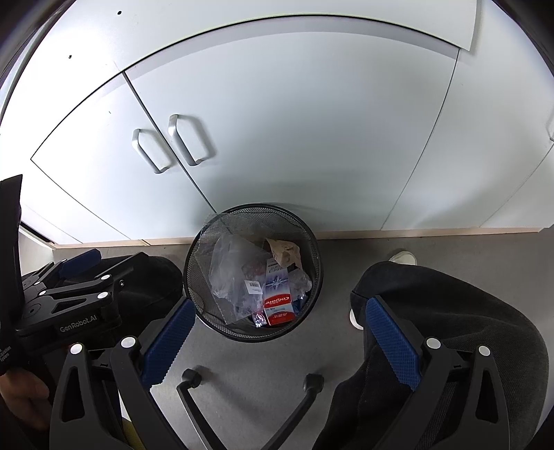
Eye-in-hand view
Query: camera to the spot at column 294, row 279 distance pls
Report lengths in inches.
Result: Approx. 20.0 inches
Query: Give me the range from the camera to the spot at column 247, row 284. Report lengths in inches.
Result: Approx. 17.1 inches
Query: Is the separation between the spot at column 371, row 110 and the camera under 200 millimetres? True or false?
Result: False
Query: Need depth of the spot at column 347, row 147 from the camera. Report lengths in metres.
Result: Approx. 0.307 metres
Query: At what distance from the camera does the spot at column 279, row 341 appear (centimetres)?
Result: Approx. 58.1 centimetres
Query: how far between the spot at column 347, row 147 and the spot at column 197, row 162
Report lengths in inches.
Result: Approx. 9.9 inches
